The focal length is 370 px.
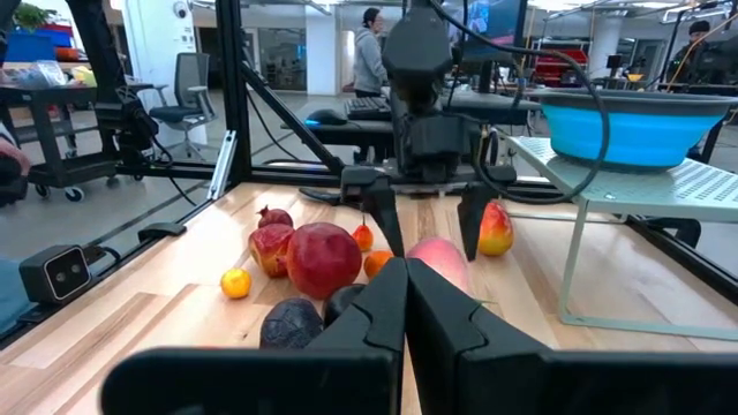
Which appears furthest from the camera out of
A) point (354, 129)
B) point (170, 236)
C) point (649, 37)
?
point (649, 37)

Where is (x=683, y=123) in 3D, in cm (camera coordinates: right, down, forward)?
(30.7, -8.5, 36.6)

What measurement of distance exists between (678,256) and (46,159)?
3.205 metres

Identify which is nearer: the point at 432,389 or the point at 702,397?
the point at 702,397

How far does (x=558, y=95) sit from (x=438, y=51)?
0.166 m

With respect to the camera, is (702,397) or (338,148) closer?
(702,397)

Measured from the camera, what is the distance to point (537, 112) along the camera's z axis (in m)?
1.139

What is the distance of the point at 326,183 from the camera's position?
2.518ft

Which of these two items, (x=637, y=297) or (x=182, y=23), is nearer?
(x=637, y=297)

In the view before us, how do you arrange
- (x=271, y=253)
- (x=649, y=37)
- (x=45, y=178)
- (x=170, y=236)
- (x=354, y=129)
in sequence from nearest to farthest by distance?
(x=271, y=253), (x=170, y=236), (x=354, y=129), (x=45, y=178), (x=649, y=37)

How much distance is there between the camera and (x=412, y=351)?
9.2 cm

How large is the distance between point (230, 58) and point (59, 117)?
2818 mm

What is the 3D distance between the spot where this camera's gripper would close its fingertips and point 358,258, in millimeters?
294

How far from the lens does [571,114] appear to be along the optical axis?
0.411 metres

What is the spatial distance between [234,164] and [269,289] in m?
0.420

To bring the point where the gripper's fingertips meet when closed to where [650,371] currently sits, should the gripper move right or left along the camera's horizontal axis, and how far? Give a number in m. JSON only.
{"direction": "right", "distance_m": 0.016}

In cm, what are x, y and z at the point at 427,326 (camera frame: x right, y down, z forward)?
(1.2, 2.4, 7.7)

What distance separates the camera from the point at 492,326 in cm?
6.6

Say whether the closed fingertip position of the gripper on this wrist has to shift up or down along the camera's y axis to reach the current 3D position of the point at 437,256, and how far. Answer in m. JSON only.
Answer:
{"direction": "down", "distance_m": 0.026}

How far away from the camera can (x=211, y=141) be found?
3776 millimetres

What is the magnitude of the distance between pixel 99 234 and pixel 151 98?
1.828 metres

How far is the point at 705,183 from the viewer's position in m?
0.392

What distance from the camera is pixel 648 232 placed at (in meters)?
0.586

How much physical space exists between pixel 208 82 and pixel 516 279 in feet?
13.358

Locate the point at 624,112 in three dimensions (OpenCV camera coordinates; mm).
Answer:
(254, -98, 373)

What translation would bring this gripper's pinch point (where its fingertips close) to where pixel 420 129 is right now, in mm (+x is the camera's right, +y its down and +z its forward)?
(36, -93, 239)

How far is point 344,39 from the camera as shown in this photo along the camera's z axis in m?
4.369
